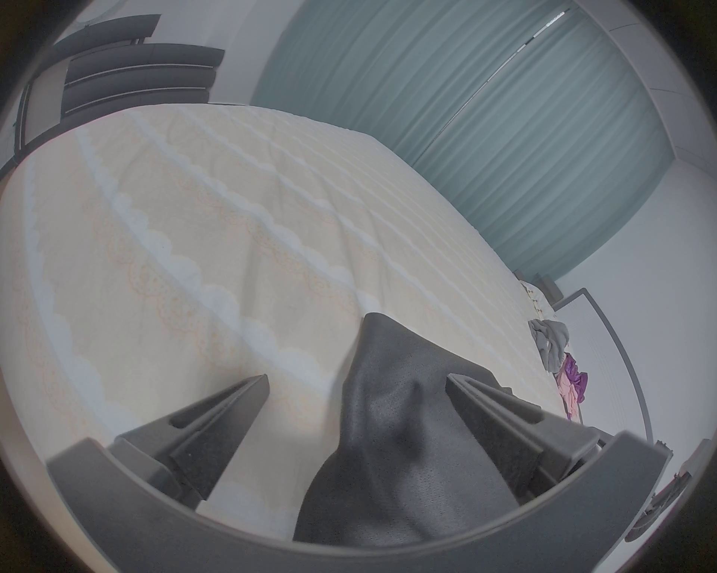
Query: Estimate the distance from the camera to point (x=533, y=301). Answer in centimeters. Just the number.
Result: 106.5
Query: Could you tell me how far apart point (x=516, y=167) and point (x=517, y=266) really are? Answer in centimeters. Just the number.
Result: 85.5
Query: Which is farther out, point (x=428, y=204) or point (x=516, y=167)?
Result: point (x=516, y=167)
Query: distance camera point (x=329, y=328)
Answer in centimeters. Just the number.
Result: 12.6
Query: Could you tell me how far apart point (x=428, y=204) and point (x=533, y=301) really are? Answer in centimeters. Just the number.
Result: 117.7
